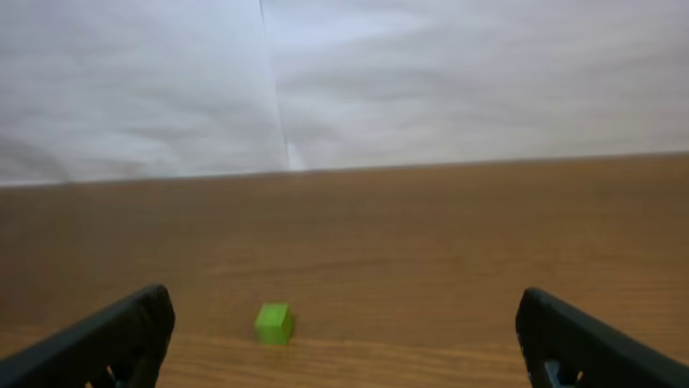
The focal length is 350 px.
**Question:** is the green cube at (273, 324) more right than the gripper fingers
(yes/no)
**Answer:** no

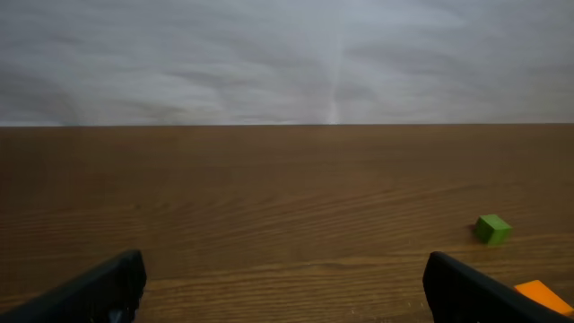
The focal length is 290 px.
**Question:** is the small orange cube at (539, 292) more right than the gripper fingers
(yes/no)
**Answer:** yes

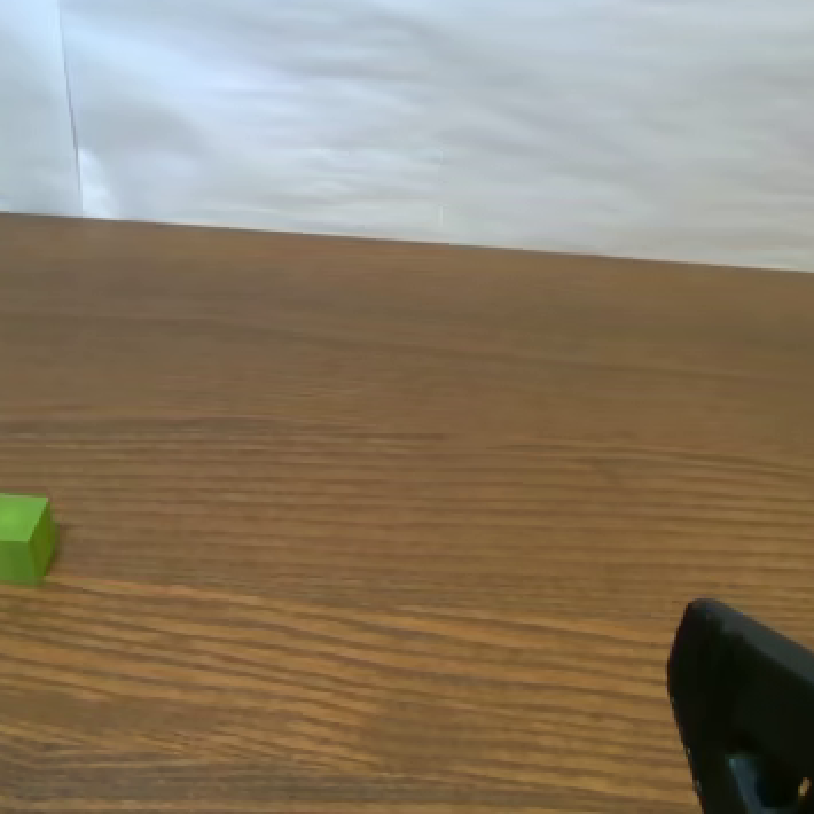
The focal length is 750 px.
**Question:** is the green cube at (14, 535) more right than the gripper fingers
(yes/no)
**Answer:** no

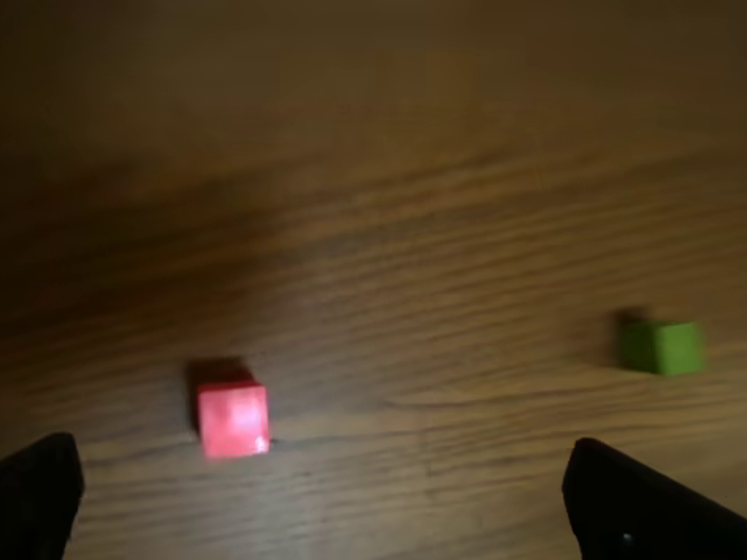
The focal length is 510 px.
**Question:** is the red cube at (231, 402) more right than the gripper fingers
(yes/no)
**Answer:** no

